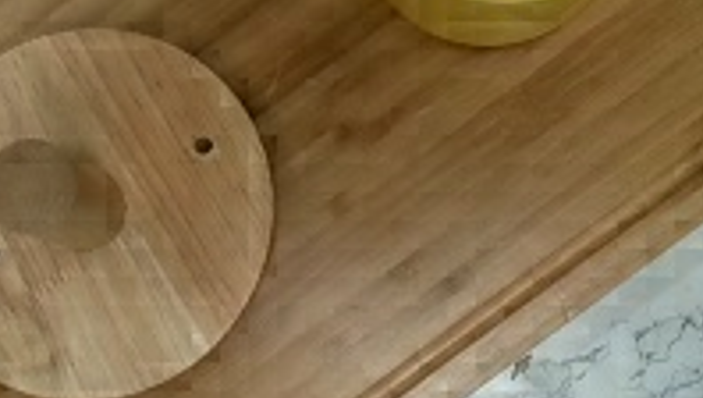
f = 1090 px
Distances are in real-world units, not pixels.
1. How distant is the spot at pixel <122, 350> from the spot at pixel <200, 318>? Reply in plain English.
About 31 millimetres, straight-line.
2. Please tell me the depth of the wooden cutting board seen at <502, 200> as seen from the camera. Reply in plain English.
It's roughly 434 millimetres from the lens.
3. Can you tell if the spot at pixel <378, 310> is more than 820 millimetres away from the camera?
Nope
4. How far does the spot at pixel <23, 261> lie from the point of view of this shot? Reply in plain English.
It's roughly 406 millimetres from the lens.
5. The spot at pixel <94, 37> is how far from the camera? Reply in plain English.
418 millimetres.
6. Estimate the distance that separates the spot at pixel <637, 229> and the spot at pixel <378, 310>. Reply in plain English.
That's roughly 105 millimetres.
